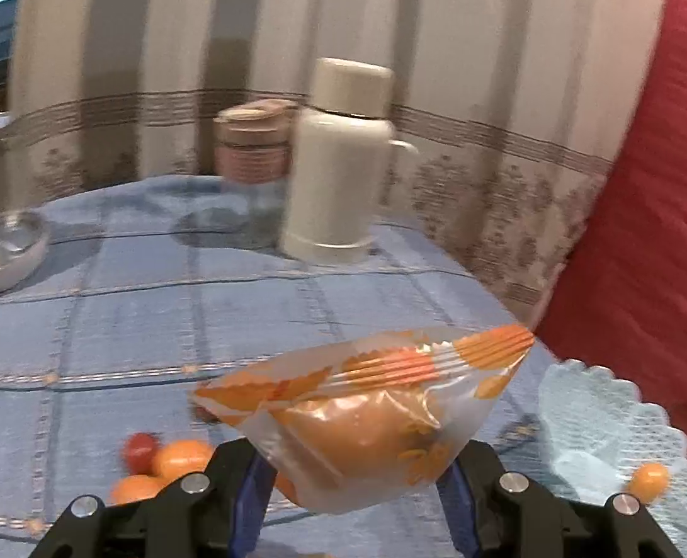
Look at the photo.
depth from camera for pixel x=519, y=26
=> 61.3 centimeters.
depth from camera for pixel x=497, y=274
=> 89.9 centimeters.
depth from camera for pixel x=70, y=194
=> 51.0 centimeters.
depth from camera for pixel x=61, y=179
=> 48.4 centimeters.
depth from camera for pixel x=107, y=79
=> 45.8 centimeters.
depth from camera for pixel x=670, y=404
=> 68.3 centimeters.
